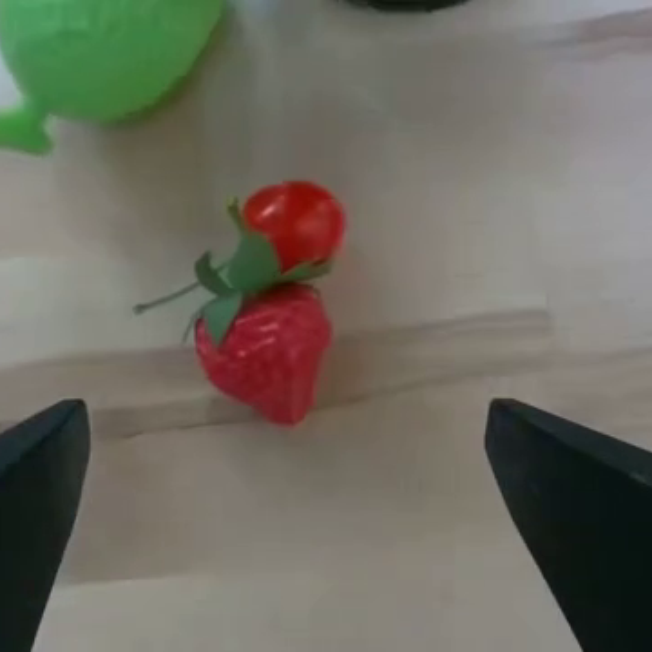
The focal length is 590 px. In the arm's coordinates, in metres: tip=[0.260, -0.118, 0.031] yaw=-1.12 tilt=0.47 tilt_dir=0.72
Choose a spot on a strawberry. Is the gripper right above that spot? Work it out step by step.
Strawberry: pixel (265, 350)
Where the gripper would land: (310, 413)
Offset right in the picture ≈ -0.009 m
Offset up in the picture ≈ 0.014 m
Picture right, in the arm's axes = (cos(yaw), sin(yaw)) = (cos(-1.12), sin(-1.12)) = (0.436, -0.900)
Picture up, in the arm's axes = (-sin(yaw), cos(yaw)) = (0.900, 0.436)
Move = offset right × picture right + offset up × picture up = -0.009 × (0.436, -0.900) + 0.014 × (0.900, 0.436) = (0.009, 0.014) m
Target = tip + move = (0.260, -0.118) + (0.009, 0.014) = (0.269, -0.104) m
Length of the move = √(0.009² + 0.014²) = 0.017 m
Lined up (within 0.02 m)? 0.017 < 0.02, so yes
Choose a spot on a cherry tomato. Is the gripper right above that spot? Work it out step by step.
Cherry tomato: pixel (294, 221)
Where the gripper would land: (310, 413)
Offset right in the picture ≈ -0.003 m
Offset up in the picture ≈ 0.044 m
Picture right, in the arm's axes = (cos(yaw), sin(yaw)) = (cos(-1.12), sin(-1.12)) = (0.436, -0.900)
Picture up, in the arm's axes = (-sin(yaw), cos(yaw)) = (0.900, 0.436)
Move = offset right × picture right + offset up × picture up = -0.003 × (0.436, -0.900) + 0.044 × (0.900, 0.436) = (0.038, 0.022) m
Target = tip + move = (0.260, -0.118) + (0.038, 0.022) = (0.298, -0.096) m
Length of the move = √(0.038² + 0.022²) = 0.044 m
Lined up (within 0.02 m)? 0.044 ≥ 0.02, so no
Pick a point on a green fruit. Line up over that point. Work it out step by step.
Green fruit: pixel (107, 44)
Where the gripper would land: (310, 413)
Offset right in the picture ≈ -0.042 m
Offset up in the picture ≈ 0.080 m
Picture right, in the arm's axes = (cos(yaw), sin(yaw)) = (cos(-1.12), sin(-1.12)) = (0.436, -0.900)
Picture up, in the arm's axes = (-sin(yaw), cos(yaw)) = (0.900, 0.436)
Move = offset right × picture right + offset up × picture up = -0.042 × (0.436, -0.900) + 0.080 × (0.900, 0.436) = (0.054, 0.073) m
Target = tip + move = (0.260, -0.118) + (0.054, 0.073) = (0.314, -0.045) m
Length of the move = √(0.054² + 0.073²) = 0.091 m
Lined up to begin with (within 0.02 m)? 0.091 ≥ 0.02, so no
